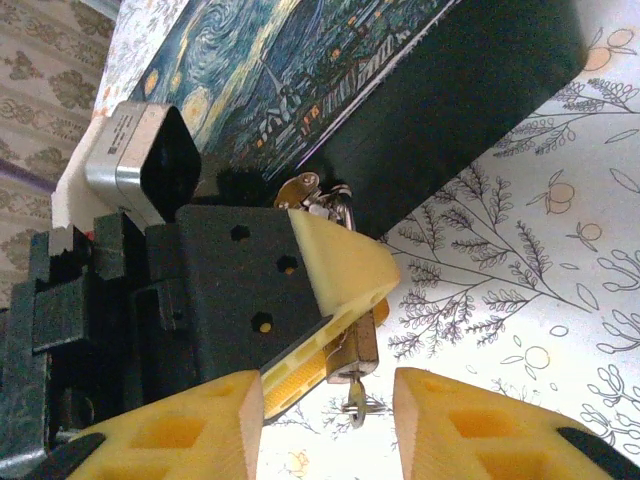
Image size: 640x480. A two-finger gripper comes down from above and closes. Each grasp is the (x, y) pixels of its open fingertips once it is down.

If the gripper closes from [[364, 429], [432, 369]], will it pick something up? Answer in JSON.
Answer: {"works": true}

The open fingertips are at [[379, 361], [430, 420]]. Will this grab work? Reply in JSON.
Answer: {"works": false, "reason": "blocked"}

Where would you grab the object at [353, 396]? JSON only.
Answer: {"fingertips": [[370, 477], [422, 315]]}

